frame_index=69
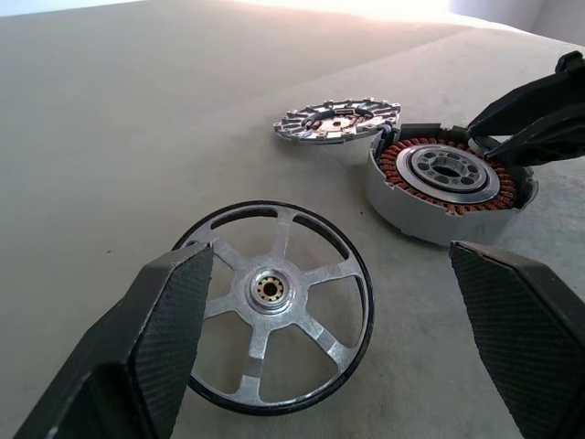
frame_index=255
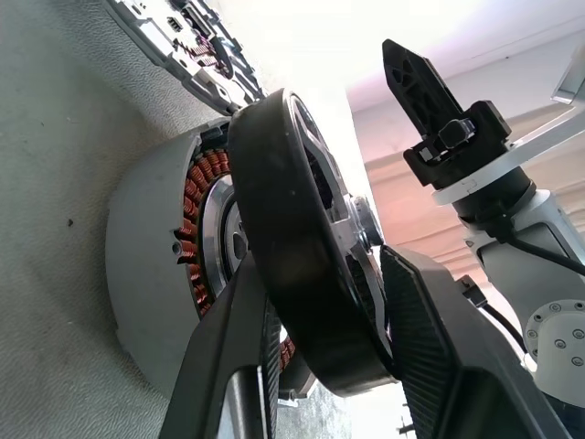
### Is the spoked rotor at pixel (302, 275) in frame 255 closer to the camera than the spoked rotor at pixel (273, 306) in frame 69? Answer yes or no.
Yes

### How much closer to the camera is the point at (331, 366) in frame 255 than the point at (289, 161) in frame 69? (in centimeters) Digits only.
16.1

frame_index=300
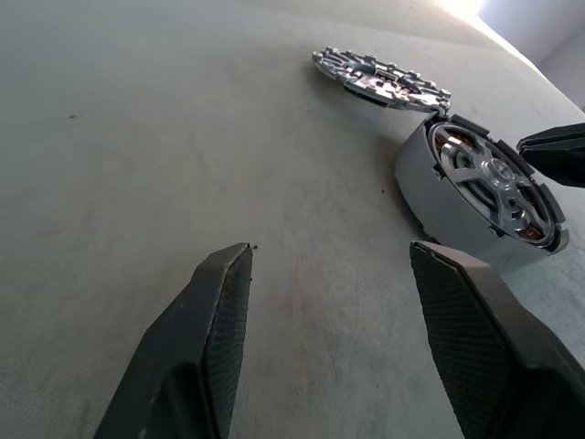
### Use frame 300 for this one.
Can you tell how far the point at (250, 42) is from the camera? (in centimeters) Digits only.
20.1

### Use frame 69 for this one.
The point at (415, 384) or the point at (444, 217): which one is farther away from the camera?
point at (444, 217)

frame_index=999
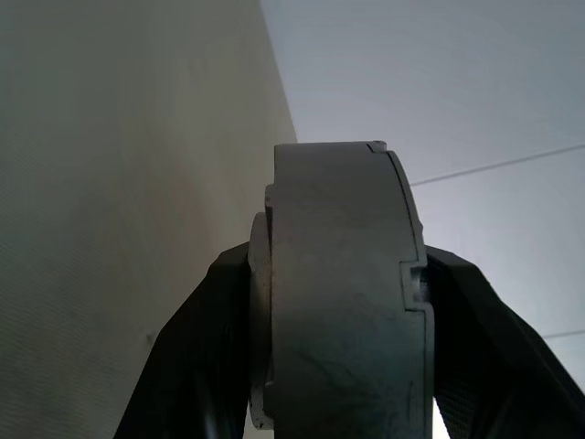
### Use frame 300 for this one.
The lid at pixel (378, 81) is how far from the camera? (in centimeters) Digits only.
21.3

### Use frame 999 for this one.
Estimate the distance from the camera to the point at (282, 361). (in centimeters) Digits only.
6.4

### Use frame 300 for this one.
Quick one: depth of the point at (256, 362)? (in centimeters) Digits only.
9.7

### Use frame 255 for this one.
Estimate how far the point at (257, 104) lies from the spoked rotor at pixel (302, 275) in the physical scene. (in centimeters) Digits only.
4.0

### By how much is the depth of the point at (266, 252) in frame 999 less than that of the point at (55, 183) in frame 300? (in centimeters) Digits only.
2.6

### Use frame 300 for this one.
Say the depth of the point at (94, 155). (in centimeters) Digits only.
11.8

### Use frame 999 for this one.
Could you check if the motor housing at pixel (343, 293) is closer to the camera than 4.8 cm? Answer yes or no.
No

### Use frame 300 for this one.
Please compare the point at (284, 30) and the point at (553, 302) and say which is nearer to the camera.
point at (553, 302)

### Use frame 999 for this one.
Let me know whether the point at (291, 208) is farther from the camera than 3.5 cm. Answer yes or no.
Yes

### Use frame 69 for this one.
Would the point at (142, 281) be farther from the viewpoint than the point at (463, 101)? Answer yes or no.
No

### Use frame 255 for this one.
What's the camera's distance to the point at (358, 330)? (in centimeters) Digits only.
6.8

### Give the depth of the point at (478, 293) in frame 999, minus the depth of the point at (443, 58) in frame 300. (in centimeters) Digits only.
-26.3

